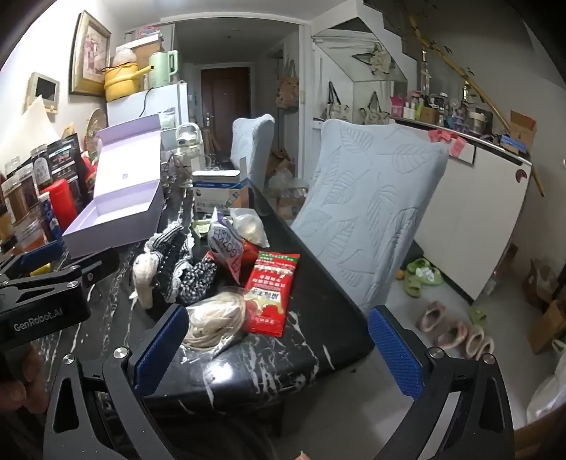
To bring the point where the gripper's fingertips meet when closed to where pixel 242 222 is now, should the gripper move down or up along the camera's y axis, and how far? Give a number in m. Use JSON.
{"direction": "up", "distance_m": 0.066}

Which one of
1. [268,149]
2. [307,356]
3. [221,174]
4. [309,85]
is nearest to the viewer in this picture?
[307,356]

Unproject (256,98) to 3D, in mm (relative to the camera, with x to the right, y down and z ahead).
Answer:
(-387, -2555, 3291)

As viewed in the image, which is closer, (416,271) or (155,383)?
(155,383)

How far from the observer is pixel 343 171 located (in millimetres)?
589

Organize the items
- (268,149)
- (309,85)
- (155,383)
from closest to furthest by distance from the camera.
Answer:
1. (155,383)
2. (268,149)
3. (309,85)

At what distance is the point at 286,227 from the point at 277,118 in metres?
3.110

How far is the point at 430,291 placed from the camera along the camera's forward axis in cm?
117.8

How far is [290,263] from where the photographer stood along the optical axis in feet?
0.959

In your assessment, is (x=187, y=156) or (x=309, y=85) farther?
(x=309, y=85)

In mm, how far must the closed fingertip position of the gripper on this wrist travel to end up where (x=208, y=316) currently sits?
106

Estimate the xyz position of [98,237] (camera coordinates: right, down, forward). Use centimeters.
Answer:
(-35.3, -0.7, 31.8)

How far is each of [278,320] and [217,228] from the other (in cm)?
12.8

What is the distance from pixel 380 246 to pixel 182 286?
42.0cm

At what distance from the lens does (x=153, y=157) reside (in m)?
0.527

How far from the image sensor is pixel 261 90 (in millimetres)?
3086

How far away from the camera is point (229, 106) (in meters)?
3.359

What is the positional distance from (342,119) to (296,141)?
1.847ft

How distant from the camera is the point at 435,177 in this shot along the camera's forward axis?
0.340 m

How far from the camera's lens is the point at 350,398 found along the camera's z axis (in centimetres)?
69.7

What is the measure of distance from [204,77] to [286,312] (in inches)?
165.74

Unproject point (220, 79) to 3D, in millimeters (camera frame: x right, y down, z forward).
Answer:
(-1038, -2905, 3033)

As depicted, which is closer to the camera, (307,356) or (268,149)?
(307,356)

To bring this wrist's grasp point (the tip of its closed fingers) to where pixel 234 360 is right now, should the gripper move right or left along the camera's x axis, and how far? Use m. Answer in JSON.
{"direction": "left", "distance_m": 0.044}

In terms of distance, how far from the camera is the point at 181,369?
170mm

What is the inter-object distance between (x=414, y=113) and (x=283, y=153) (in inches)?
66.39

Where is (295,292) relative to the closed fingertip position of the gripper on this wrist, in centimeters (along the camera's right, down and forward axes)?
(2.0, 2.7, 13.5)
